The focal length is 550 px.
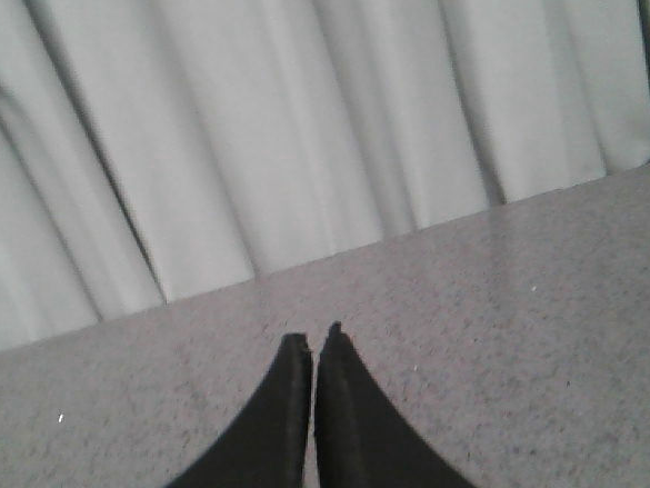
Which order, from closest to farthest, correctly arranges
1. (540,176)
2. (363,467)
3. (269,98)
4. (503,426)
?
(363,467) < (503,426) < (269,98) < (540,176)

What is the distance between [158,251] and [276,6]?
10.91 inches

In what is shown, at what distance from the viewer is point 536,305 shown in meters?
0.444

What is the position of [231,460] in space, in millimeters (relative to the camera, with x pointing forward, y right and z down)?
(70, -12, 27)

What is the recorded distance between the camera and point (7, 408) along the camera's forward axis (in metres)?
0.481

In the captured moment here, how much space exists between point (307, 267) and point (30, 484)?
1.046 ft

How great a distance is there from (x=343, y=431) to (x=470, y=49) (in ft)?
1.946

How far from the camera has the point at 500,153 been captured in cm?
63.7

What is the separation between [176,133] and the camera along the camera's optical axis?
21.59 inches

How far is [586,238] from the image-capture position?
0.526 m

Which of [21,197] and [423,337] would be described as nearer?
[423,337]

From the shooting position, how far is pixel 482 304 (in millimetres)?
462

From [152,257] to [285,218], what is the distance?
0.149m

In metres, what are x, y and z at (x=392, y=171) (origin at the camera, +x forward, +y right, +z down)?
(0.627, 0.078, -0.083)

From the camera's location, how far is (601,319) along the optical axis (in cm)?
40.9

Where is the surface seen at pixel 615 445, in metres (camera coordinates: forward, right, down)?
(0.303, 0.154, 0.107)

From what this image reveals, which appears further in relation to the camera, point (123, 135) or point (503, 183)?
point (503, 183)

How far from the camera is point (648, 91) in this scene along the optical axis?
677mm

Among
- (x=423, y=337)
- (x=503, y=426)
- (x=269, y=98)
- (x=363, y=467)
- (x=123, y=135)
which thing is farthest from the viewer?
(x=269, y=98)

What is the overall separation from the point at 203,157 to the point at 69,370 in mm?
242

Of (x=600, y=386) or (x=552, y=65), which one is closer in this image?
(x=600, y=386)

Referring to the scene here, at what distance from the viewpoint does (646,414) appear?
31.8 centimetres

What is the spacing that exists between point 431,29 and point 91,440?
49.9 centimetres
